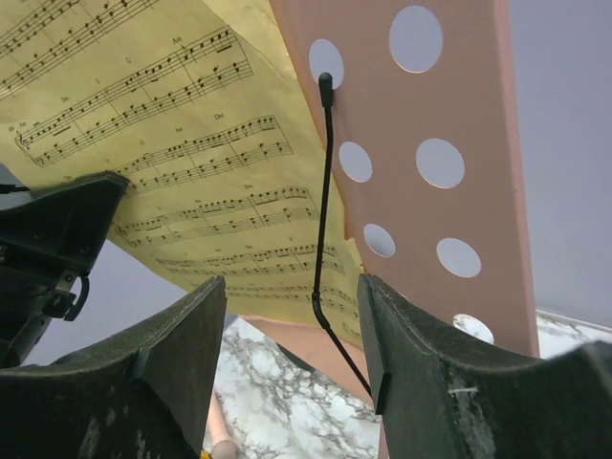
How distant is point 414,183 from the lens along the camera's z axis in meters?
0.151

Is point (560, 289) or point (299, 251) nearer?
point (299, 251)

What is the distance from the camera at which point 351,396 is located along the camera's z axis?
2.440ft

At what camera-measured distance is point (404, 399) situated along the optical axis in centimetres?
8.2

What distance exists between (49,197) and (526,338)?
0.912ft

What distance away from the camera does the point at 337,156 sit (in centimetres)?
17.6

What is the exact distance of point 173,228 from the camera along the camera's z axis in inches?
10.38

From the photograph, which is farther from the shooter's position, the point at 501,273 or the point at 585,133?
the point at 585,133

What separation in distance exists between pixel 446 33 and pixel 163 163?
0.170m

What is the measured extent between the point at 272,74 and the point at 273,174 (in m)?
0.058

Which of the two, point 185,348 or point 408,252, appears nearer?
point 185,348

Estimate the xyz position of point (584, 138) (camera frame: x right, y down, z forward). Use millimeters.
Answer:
(352, -120, 472)

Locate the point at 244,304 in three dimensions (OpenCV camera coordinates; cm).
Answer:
(-5.6, 6.2, 32.3)

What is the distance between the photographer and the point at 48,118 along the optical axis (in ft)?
0.692

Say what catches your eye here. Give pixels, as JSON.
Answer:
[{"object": "thin black wire retainer", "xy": [323, 191]}]

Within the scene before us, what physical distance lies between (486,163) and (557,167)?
49.3 centimetres

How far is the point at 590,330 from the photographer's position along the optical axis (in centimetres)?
64.7

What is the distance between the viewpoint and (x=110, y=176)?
0.233 metres
